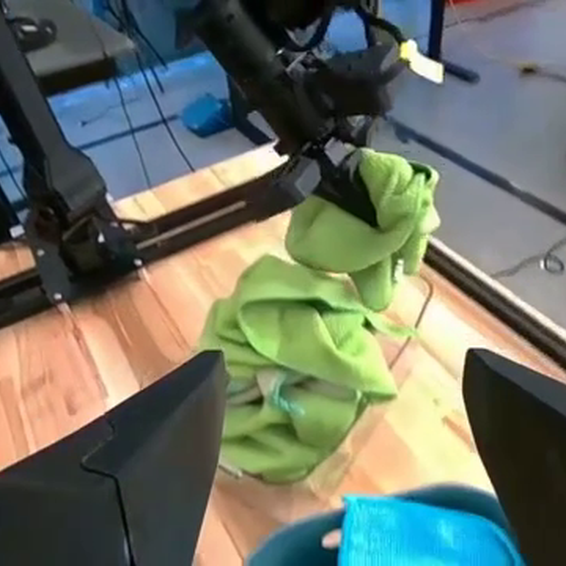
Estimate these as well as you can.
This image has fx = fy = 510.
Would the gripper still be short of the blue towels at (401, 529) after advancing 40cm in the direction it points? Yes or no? No.
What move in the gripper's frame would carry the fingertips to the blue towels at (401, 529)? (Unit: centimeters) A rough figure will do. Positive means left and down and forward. [-5, 20, 15]
